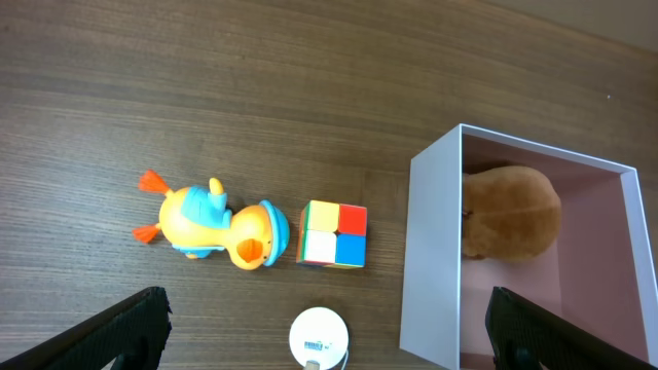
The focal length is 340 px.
Input: What distance separates point x=75, y=286 from point x=200, y=304? Report lengths in cm. Tell me briefly.
Output: Straight line: 9.8 cm.
Input: From the camera's point of view, is point x=200, y=304 more than 57 cm away? Return a boolean.
Output: false
Input: What distance separates point x=193, y=75 from the camera? Report lengths in cm. Tell me briefly.
Output: Roughly 33.6 cm.
Input: What is the true 3D distance from point x=94, y=249 to point x=463, y=141? Report lengths in cm. Tell me briefly.
Output: About 33.2 cm.
